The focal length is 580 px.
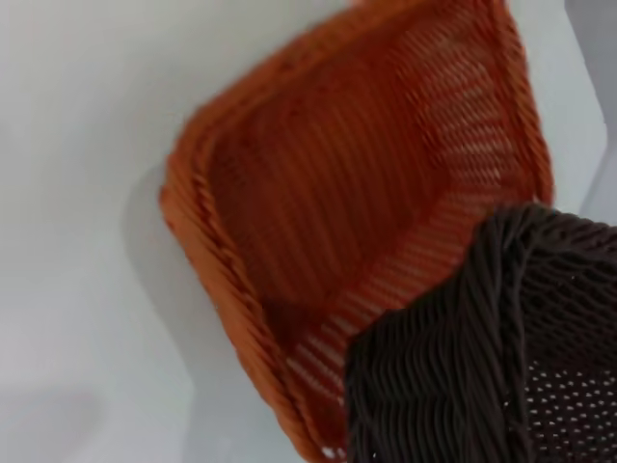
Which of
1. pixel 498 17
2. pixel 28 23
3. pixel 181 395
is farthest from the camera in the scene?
pixel 498 17

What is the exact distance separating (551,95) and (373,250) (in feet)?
1.092

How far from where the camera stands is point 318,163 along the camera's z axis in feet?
1.314

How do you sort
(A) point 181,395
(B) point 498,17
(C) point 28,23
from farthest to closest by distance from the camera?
(B) point 498,17 → (A) point 181,395 → (C) point 28,23

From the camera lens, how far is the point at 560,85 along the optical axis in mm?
644

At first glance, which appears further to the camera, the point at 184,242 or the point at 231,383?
the point at 231,383

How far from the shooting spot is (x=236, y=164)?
1.169 feet

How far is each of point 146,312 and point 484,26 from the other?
288 mm

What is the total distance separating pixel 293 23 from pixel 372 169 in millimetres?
117

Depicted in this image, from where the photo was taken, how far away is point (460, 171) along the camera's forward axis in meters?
0.468

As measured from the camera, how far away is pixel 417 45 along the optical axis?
423mm

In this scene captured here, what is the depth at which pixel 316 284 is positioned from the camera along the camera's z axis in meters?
0.398

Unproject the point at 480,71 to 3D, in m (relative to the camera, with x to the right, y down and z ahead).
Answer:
(0.118, -0.115, 0.420)

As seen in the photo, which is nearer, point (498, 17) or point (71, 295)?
point (71, 295)

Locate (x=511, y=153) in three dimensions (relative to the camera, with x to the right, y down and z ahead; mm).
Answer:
(146, -59, 438)

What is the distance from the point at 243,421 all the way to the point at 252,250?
0.363 feet

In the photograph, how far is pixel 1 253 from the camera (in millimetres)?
281

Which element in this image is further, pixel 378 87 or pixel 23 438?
pixel 378 87

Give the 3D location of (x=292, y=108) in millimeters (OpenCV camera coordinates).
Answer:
(-15, -81, 381)

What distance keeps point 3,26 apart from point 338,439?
26.0cm

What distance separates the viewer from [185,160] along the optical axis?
24.5 centimetres

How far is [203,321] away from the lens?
35.5 cm

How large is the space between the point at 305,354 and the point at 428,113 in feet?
0.699
